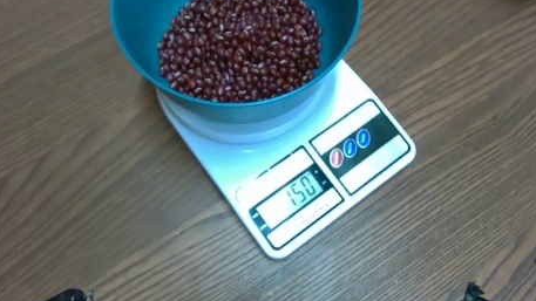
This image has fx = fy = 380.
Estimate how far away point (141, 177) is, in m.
0.32
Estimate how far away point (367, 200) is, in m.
0.32
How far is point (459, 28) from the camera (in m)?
0.37
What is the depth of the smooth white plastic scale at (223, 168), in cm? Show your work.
Actual size ≈ 15.1 cm
Edge pixels: (214, 181), (359, 77)
Size in pixels = √((359 - 214)² + (181 - 77)²) = 178 px
Depth = focal length · actual size / size in pixels = 380 · 15.1 / 178 = 32.2 cm
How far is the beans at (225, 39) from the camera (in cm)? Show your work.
Actual size ≈ 12.6 cm
Edge pixels: (162, 39), (320, 39)
Size in pixels = 320 - 162 = 158 px
Depth = focal length · actual size / size in pixels = 380 · 12.6 / 158 = 30.3 cm
